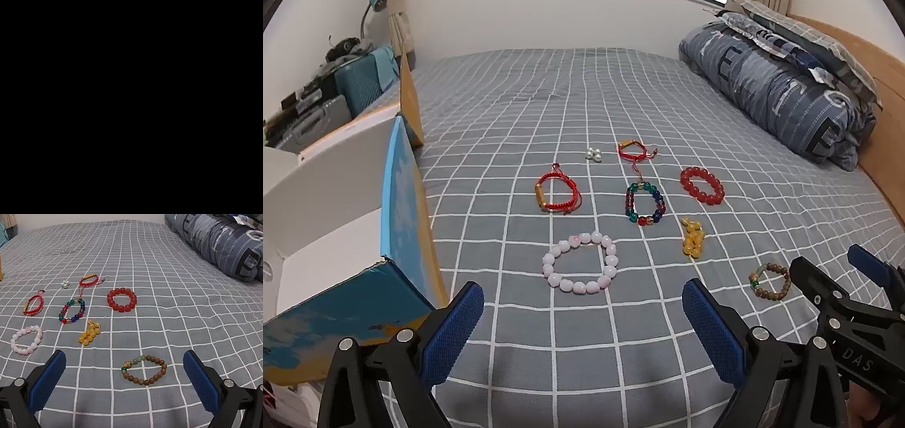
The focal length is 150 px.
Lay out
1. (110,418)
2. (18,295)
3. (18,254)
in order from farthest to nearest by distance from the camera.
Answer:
(18,254) > (18,295) > (110,418)

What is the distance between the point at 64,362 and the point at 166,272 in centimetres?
44.0

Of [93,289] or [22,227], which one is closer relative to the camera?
[93,289]

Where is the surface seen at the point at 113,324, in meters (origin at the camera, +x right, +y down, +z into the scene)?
(-0.034, 0.007, 0.274)

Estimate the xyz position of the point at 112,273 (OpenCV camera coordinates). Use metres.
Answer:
(-0.059, -0.148, 0.433)

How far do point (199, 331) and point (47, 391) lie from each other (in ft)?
0.912

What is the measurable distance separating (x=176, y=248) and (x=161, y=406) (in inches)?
31.85

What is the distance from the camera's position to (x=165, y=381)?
0.197m

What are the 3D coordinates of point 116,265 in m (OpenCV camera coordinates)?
(-0.051, -0.194, 0.486)

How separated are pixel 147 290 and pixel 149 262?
0.221 meters

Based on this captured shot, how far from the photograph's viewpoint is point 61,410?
0.149m

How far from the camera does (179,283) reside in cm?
40.4

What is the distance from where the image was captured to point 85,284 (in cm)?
35.9

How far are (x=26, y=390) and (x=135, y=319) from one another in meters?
0.244

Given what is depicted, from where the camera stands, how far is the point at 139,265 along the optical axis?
494mm

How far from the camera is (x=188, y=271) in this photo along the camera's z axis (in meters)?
0.491

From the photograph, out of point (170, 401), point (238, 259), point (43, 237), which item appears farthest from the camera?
point (43, 237)

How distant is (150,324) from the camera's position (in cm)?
28.2

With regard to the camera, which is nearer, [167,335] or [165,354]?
[165,354]

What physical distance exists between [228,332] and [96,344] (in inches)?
10.88

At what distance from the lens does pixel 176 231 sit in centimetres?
90.5

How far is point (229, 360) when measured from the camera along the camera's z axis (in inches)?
8.71

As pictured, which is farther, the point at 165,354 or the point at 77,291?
the point at 77,291
